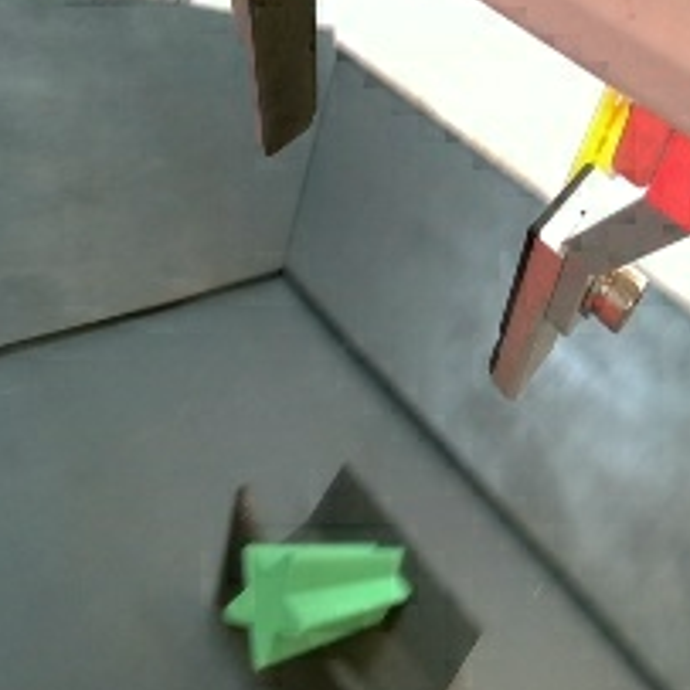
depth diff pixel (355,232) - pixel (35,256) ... 0.153 metres.
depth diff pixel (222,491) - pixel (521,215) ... -0.135 metres.
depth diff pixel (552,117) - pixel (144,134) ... 0.108 metres.
